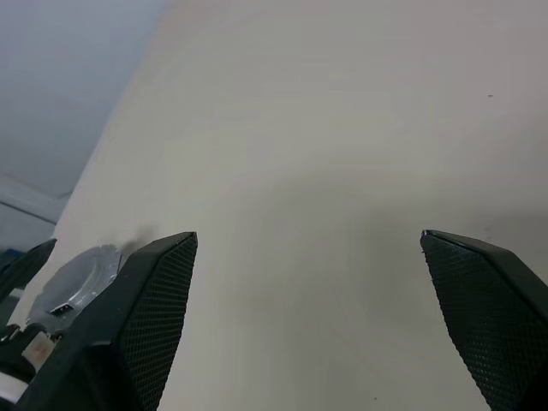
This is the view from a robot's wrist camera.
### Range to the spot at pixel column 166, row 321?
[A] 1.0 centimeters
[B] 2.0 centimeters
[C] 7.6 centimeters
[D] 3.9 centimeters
[C] 7.6 centimeters

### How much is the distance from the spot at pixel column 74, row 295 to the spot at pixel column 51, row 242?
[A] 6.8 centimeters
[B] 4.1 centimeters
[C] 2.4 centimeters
[A] 6.8 centimeters

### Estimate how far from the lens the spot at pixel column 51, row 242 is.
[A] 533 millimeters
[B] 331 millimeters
[B] 331 millimeters

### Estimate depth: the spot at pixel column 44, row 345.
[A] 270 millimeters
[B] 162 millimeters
[A] 270 millimeters

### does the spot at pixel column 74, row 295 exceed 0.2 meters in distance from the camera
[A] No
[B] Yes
[B] Yes

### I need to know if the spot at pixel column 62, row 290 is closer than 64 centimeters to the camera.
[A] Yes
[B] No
[A] Yes

